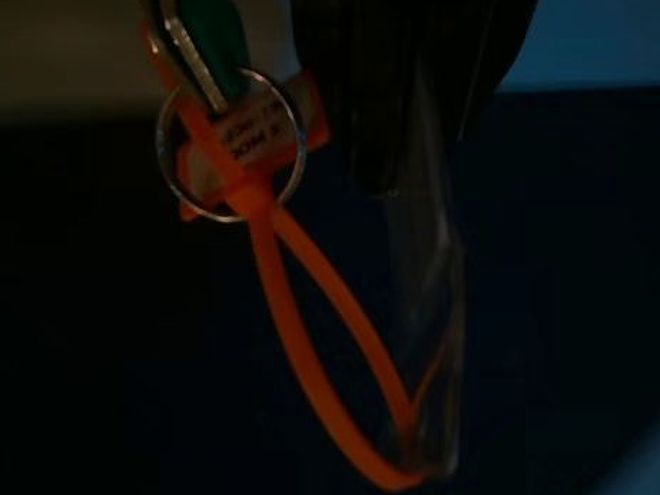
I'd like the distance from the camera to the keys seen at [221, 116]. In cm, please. The keys seen at [221, 116] sits about 8.5 cm away.
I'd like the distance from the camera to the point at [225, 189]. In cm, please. The point at [225, 189] sits about 8.6 cm away.
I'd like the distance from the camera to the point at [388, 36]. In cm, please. The point at [388, 36] sits about 7.3 cm away.
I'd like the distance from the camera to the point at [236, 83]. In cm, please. The point at [236, 83] sits about 8.3 cm away.
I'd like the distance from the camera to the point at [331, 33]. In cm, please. The point at [331, 33] sits about 7.3 cm away.
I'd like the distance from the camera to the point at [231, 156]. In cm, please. The point at [231, 156] sits about 8.7 cm away.
